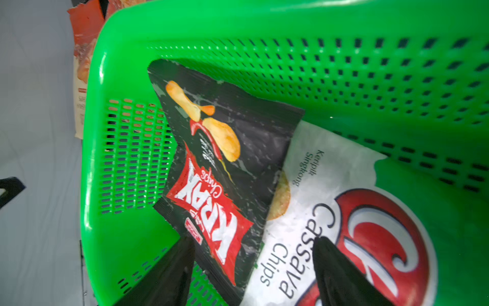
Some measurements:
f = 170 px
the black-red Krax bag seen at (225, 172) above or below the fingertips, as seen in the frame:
above
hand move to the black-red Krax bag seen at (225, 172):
2.1 cm to the left, 1.0 cm up and 5.5 cm forward
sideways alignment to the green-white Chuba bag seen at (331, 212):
5.9 cm to the right
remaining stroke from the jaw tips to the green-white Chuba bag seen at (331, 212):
3.3 cm
